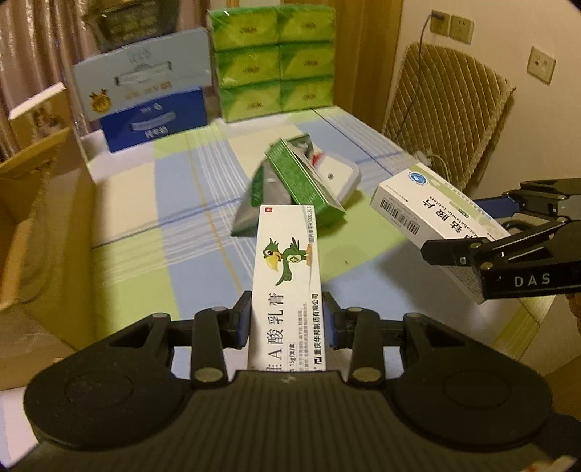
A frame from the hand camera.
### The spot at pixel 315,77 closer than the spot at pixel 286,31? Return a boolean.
false

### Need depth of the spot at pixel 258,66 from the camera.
480 mm

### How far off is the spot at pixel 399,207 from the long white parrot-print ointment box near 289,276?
103 mm

